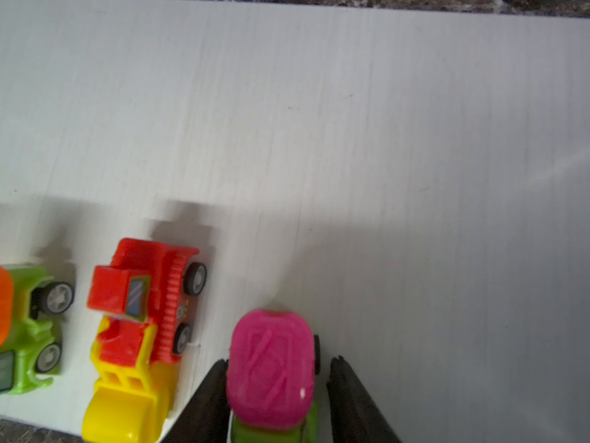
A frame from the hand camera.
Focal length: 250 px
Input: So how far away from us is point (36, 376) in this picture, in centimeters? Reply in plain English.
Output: Point (36, 376) is at a depth of 9.4 cm.
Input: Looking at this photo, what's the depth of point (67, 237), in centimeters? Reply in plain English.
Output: The depth of point (67, 237) is 10.8 cm.
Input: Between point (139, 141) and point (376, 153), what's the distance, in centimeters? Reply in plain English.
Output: The segment joining point (139, 141) and point (376, 153) has a length of 11.2 cm.
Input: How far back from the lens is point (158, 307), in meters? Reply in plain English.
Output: Relative to the camera, point (158, 307) sits at a depth of 0.083 m.
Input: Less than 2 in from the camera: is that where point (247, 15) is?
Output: no
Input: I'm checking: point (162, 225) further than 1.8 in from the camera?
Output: yes
